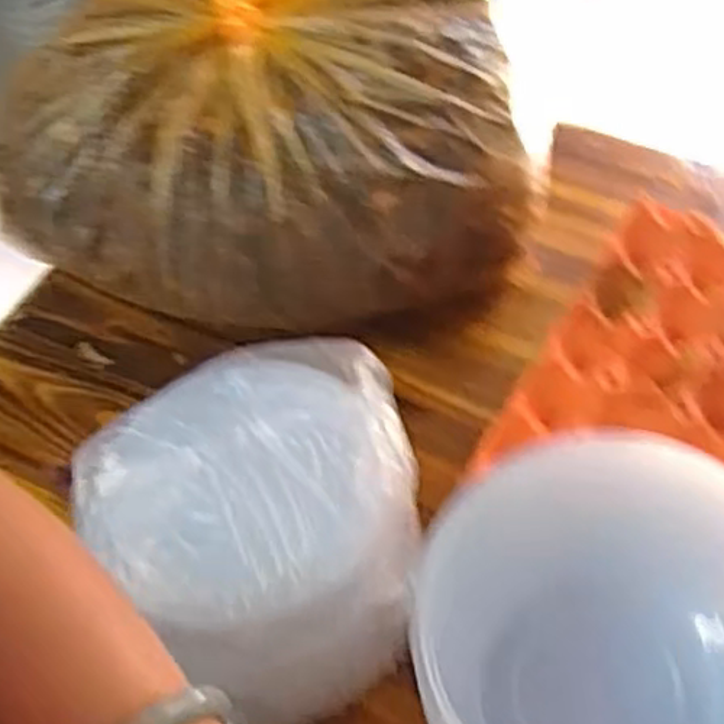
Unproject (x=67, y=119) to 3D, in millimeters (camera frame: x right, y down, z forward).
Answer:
(-214, -177, 705)

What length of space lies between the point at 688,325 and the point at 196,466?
13.33 inches

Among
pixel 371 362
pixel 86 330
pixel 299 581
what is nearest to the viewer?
pixel 299 581

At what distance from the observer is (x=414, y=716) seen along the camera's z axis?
570 millimetres

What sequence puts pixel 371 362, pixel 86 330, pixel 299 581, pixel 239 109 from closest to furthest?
pixel 299 581, pixel 371 362, pixel 239 109, pixel 86 330

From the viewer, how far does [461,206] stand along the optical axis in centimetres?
65.0

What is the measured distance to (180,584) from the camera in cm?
49.9

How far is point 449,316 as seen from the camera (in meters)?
0.74

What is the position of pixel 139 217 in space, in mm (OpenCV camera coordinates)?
(-152, -99, 661)

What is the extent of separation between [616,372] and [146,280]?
330 millimetres

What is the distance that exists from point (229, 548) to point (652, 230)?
1.235 feet

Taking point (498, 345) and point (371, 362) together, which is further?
point (498, 345)

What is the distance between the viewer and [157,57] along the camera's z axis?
0.69 m

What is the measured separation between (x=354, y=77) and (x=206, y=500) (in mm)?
312

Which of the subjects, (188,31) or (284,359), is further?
(188,31)

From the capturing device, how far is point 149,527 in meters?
0.53

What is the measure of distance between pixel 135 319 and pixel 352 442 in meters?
0.31

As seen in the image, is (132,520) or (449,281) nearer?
(132,520)

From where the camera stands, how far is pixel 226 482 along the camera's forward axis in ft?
1.76

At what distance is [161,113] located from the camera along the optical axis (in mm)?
673

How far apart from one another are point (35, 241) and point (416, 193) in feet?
0.95

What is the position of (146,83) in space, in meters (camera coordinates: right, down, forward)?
(-0.155, -0.201, 0.694)

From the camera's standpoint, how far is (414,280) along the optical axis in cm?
66.7
